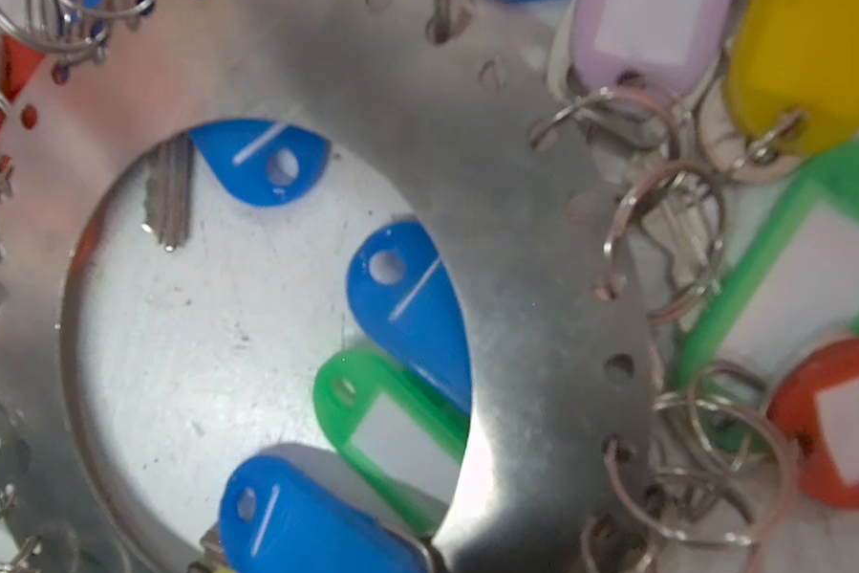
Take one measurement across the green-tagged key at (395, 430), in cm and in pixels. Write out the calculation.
Physical span ≈ 2.1 cm
Endpoints: (357, 469), (435, 391)
Apparent span = √((435 - 357)² + (469 - 391)²) = 110 px
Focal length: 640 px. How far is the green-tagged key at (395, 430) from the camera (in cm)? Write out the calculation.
Distance from the camera = focal length × physical span / apparent span = 640 × 2.1 / 110 = 12.2 cm
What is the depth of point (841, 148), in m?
0.095
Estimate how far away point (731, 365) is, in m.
0.100
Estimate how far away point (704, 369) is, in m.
0.101
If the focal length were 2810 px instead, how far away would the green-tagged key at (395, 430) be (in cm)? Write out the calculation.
Distance from the camera = focal length × physical span / apparent span = 2810 × 2.1 / 110 = 53.6 cm
